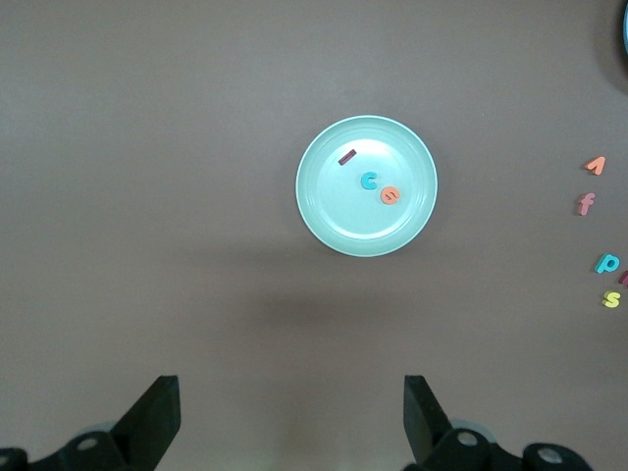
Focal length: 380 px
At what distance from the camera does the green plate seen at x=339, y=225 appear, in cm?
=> 55.9 cm
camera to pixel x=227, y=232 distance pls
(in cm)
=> 57.1 cm
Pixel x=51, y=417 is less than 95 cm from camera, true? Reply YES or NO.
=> YES
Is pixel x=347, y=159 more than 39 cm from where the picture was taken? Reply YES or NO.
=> YES
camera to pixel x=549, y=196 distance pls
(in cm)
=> 55.1 cm
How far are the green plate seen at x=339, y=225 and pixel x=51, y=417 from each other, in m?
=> 0.585 m
